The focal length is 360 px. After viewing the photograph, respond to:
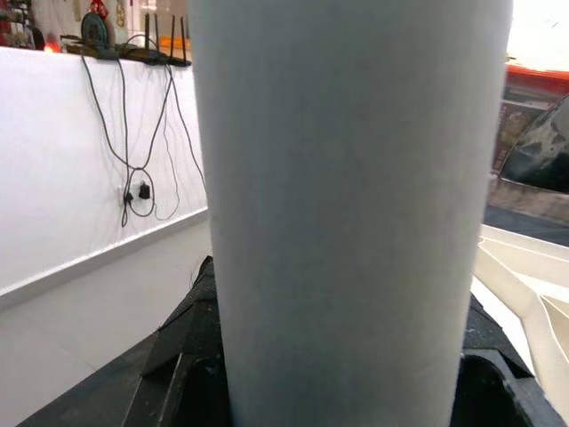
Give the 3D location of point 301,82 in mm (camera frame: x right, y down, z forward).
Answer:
(2, -16, 45)

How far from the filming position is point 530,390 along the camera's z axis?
0.198ft

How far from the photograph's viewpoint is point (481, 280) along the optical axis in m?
0.365

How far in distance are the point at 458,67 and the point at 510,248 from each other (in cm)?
44.5

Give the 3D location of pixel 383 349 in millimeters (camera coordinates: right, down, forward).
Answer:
(15, 22, 54)

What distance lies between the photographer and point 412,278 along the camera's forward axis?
5.1 centimetres

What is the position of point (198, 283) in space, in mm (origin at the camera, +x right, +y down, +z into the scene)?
(-20, 18, 84)

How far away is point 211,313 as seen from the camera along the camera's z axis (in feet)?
0.228

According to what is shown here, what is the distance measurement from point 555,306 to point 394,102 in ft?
1.252

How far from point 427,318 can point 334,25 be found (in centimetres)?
4.3

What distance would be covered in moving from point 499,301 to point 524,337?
0.046 meters

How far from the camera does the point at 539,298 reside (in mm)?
324

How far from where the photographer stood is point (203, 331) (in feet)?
0.216

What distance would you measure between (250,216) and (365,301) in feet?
0.069

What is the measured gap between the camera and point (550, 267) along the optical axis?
39.5 centimetres

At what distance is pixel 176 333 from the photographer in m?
0.067

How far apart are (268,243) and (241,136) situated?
1.6 cm

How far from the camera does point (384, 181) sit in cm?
4.7
